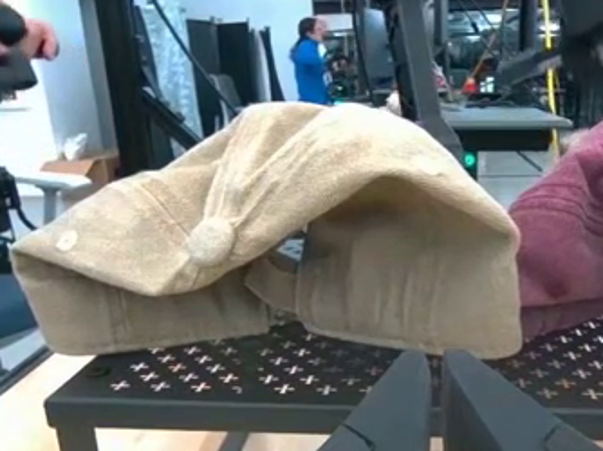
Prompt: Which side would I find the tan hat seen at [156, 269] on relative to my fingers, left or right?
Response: From the hand's current position, the tan hat seen at [156, 269] is to the left.

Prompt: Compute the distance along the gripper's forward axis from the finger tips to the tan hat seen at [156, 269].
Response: Looking down the gripper's axis, the fingertips are behind the tan hat seen at [156, 269] by 127mm.

